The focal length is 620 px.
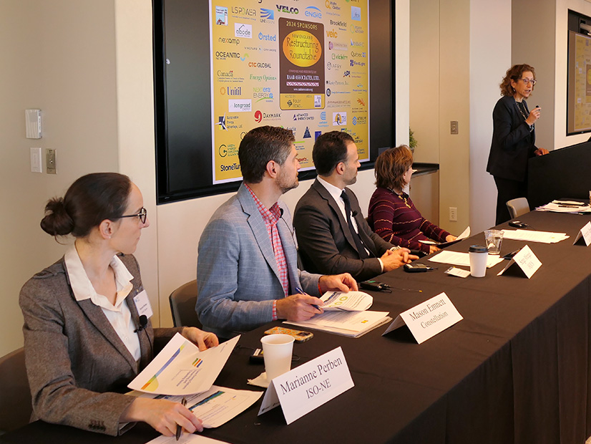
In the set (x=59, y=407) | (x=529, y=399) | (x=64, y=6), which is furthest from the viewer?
(x=64, y=6)

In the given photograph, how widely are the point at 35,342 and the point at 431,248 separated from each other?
2316 millimetres

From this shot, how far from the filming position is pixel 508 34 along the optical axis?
702cm

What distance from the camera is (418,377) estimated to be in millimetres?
1509

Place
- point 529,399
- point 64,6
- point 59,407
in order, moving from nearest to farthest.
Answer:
point 59,407 → point 529,399 → point 64,6

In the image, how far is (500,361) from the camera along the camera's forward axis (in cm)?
169

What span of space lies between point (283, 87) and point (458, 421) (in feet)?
8.86

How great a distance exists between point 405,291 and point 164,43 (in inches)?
65.6

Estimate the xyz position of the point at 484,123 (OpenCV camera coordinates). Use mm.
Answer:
(2023, -1056, 6613)

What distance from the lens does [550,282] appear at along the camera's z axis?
7.81ft

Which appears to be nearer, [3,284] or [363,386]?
[363,386]

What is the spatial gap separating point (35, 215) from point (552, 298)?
2.39 metres

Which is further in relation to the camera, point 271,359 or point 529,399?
point 529,399

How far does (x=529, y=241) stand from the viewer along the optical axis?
3.22 metres

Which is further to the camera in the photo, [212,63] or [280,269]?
[212,63]

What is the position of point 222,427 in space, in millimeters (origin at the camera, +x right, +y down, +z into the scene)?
(-151, 424, 1271)

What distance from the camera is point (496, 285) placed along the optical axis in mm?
2350

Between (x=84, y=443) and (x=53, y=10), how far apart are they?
2281 mm

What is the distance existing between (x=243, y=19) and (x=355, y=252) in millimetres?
1452

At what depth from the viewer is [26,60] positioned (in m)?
3.00

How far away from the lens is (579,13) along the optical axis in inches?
365

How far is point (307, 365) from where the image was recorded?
1359 millimetres

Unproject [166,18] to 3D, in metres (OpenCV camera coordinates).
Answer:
(-0.62, -0.98, 2.97)
